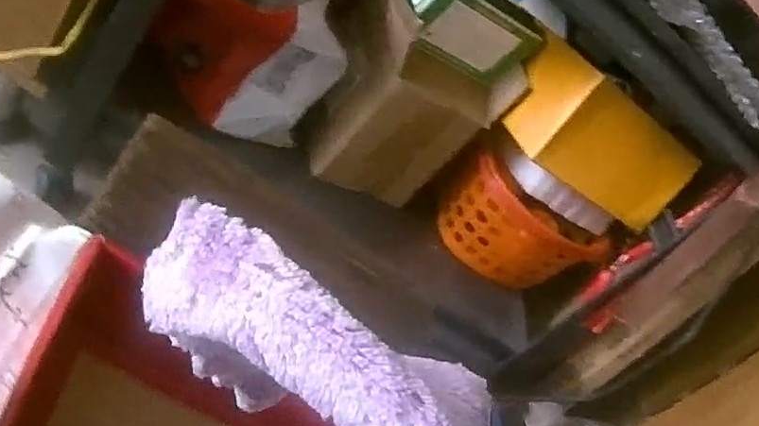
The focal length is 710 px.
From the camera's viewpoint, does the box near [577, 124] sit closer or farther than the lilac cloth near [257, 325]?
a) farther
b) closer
a
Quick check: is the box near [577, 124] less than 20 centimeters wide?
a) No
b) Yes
b
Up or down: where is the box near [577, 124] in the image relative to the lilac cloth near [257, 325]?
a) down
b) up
b
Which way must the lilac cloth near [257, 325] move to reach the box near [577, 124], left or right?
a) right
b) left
a
